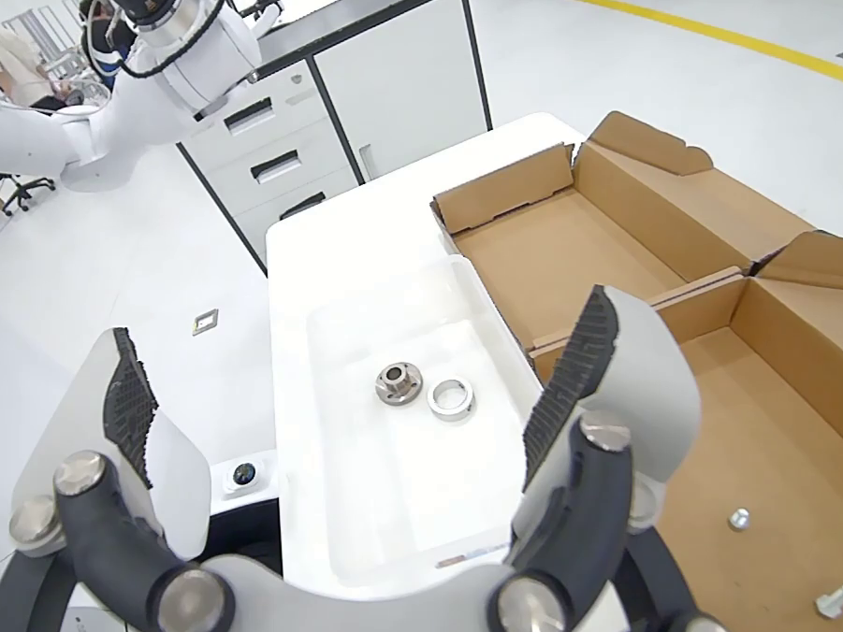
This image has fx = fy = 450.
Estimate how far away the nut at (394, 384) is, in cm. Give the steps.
Real size ≈ 5.5 cm
Endpoints: (376, 391), (421, 376)
Size in the image = √((421 − 376)² + (391 − 376)²) = 47 px
Depth = focal length × real size / size in the image = 450 × 5.5 / 47 = 52.7 cm
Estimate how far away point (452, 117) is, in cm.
112.5
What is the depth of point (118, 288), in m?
2.512
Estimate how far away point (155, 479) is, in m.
0.482
